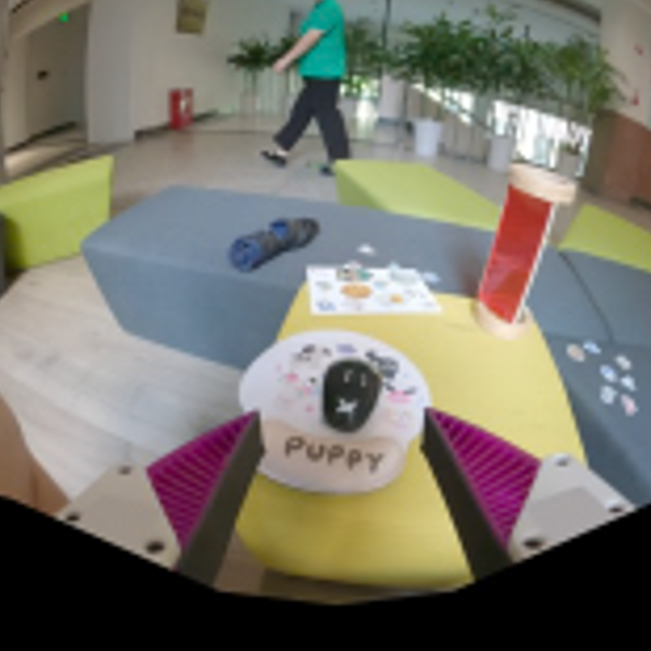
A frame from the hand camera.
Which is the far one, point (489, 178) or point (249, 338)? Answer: Point (489, 178).
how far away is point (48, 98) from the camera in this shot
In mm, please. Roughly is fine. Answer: 4308 millimeters.
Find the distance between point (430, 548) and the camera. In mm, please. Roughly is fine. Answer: 334 millimeters.
